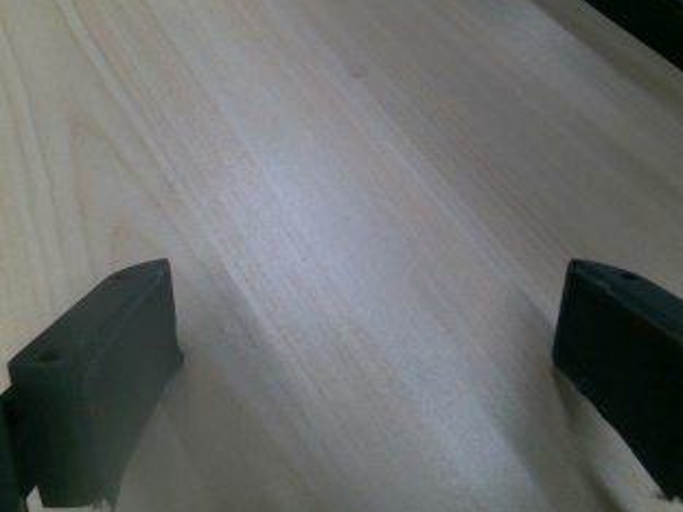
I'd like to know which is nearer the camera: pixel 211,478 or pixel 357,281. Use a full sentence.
Looking at pixel 211,478 and pixel 357,281, what sits nearer the lens is pixel 211,478.
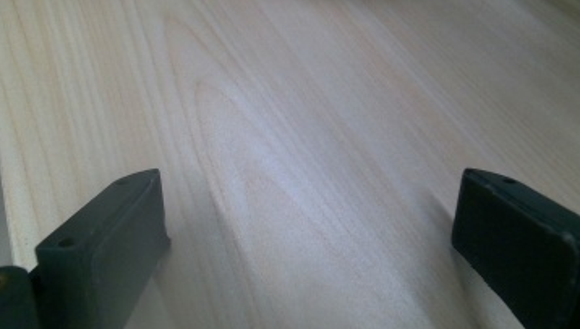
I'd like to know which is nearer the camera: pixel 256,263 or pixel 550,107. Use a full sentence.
Looking at pixel 256,263 and pixel 550,107, what sits nearer the lens is pixel 256,263.
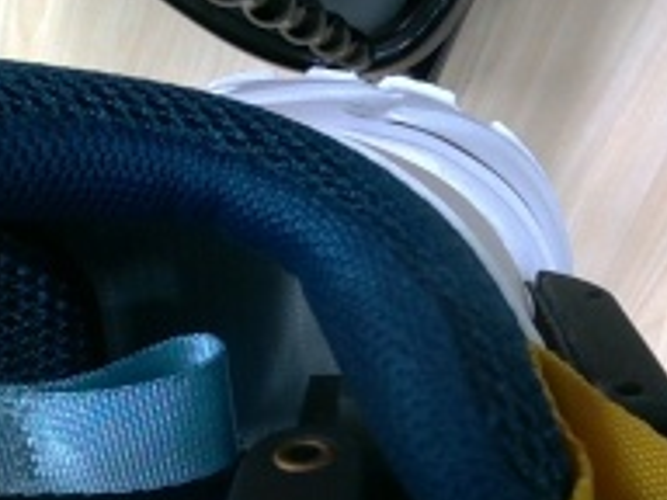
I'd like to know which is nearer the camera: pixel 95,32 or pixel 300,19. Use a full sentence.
Looking at pixel 95,32 and pixel 300,19, what sits nearer the lens is pixel 300,19.
